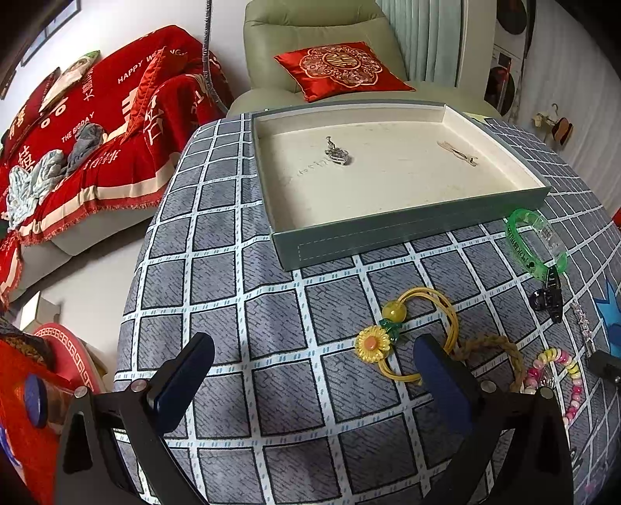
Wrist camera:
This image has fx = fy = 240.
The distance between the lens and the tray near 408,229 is 145 millimeters.
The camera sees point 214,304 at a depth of 141 millimeters.
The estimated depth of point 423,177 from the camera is 195 millimeters.
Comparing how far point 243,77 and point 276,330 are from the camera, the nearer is point 276,330.
